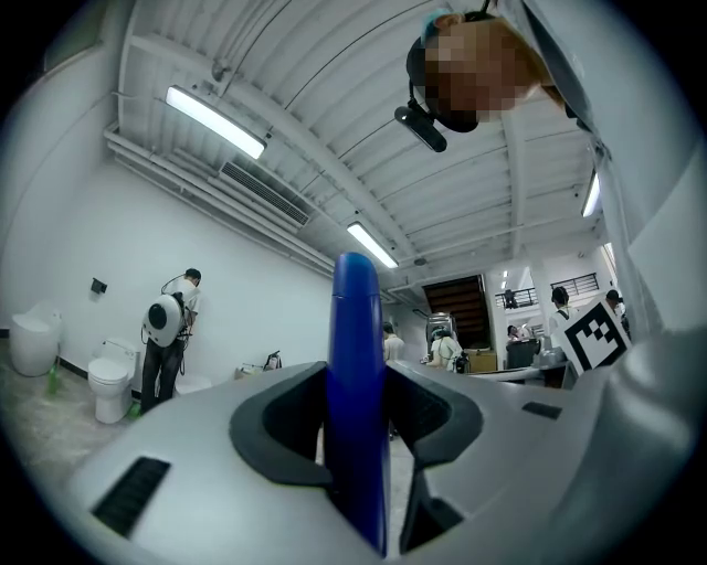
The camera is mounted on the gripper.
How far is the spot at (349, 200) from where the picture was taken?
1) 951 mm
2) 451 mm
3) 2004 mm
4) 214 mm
3
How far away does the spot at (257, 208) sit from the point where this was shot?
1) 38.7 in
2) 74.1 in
2
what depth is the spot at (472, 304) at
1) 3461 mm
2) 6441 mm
1
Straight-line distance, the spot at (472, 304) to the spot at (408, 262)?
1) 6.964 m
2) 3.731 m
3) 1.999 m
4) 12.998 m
3
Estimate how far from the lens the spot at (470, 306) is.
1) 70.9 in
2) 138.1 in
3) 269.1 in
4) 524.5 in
2
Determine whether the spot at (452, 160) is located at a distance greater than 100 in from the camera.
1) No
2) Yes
1
